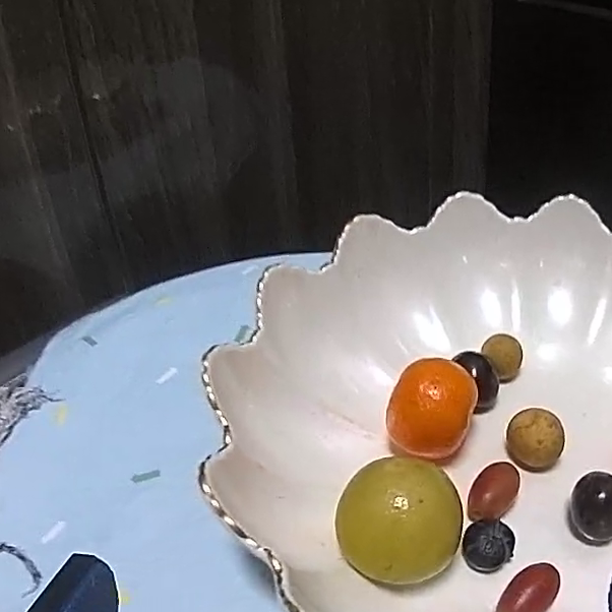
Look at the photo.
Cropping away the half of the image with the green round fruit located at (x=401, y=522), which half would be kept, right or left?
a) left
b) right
a) left
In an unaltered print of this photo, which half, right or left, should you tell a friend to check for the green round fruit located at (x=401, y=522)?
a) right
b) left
a) right
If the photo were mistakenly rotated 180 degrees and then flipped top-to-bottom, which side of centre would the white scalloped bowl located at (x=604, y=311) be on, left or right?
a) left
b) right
a) left
